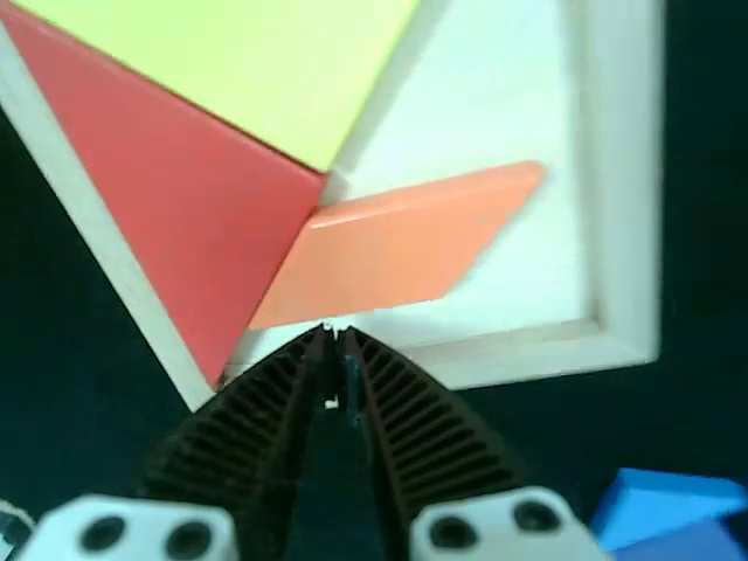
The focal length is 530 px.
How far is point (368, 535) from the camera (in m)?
0.184
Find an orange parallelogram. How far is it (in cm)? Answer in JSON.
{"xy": [397, 246], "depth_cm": 12.5}
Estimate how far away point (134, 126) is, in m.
0.114
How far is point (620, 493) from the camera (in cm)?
15.9
